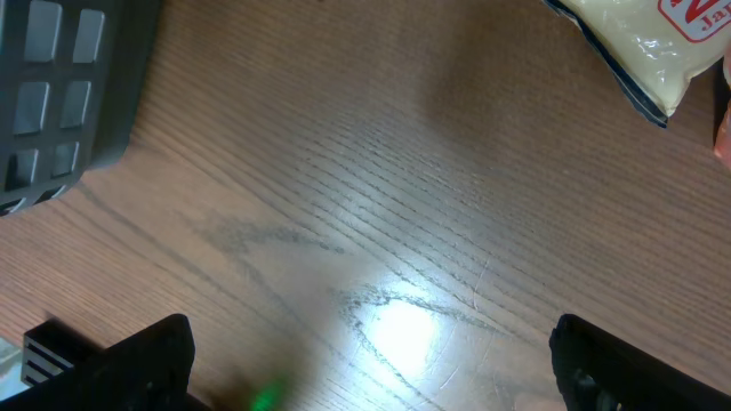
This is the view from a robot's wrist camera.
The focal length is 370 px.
<question>Tell me the sideways distance I'd have to cover to line up with the packet at [658, 39]. [centimetres]</question>
<answer>right by 10.5</answer>
<question>the depth at the packet at [658, 39] in centimetres? Number only.</question>
<answer>13.1</answer>
